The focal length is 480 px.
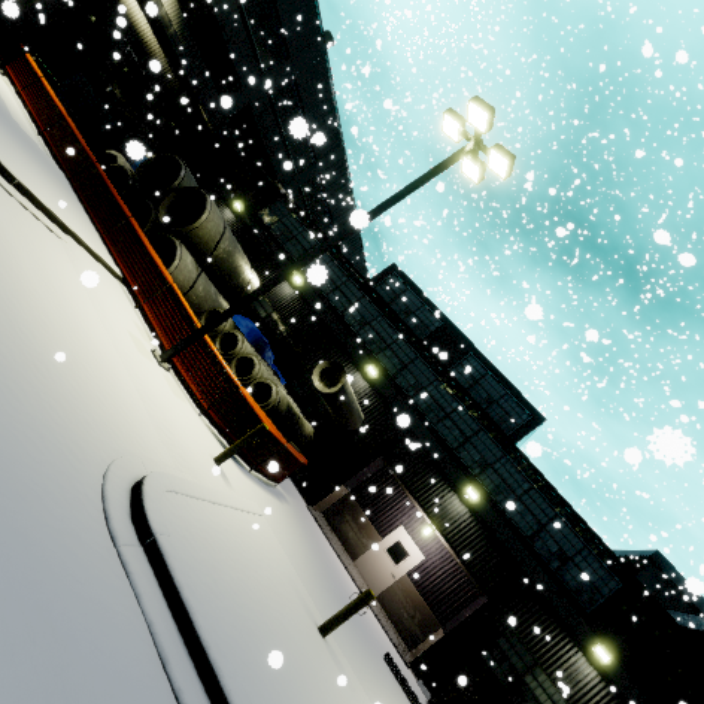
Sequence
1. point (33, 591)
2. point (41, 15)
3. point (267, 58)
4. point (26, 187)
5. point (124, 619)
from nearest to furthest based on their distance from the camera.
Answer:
point (33, 591) < point (124, 619) < point (26, 187) < point (41, 15) < point (267, 58)

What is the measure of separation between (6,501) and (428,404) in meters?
17.1

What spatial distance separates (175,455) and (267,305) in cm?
1497

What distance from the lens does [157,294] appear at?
1267 cm

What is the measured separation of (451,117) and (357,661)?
43.9 feet

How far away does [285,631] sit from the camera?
23.4 feet

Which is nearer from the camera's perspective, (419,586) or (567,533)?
(567,533)

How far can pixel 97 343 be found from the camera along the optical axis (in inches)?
330

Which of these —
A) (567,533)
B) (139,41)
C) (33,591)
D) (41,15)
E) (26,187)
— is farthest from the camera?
(139,41)

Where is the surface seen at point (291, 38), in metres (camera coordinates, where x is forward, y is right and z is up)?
(25.98, -3.41, 17.49)

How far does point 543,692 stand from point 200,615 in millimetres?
15469

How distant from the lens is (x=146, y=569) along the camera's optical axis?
502cm

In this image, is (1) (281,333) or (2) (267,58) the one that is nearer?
(1) (281,333)

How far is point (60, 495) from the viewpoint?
4.54m

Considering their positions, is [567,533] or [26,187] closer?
[26,187]

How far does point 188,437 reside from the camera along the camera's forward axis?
9.50 m

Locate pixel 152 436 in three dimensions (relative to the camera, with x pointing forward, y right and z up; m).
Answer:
(8.01, -3.43, -1.44)

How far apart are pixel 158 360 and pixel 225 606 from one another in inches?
268

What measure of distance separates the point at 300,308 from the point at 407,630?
1387cm

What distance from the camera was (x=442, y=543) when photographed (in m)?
19.5

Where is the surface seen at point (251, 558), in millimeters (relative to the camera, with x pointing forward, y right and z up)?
(7816, -1673, -3381)

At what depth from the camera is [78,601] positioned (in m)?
3.86

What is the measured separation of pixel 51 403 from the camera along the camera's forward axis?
5.50 m
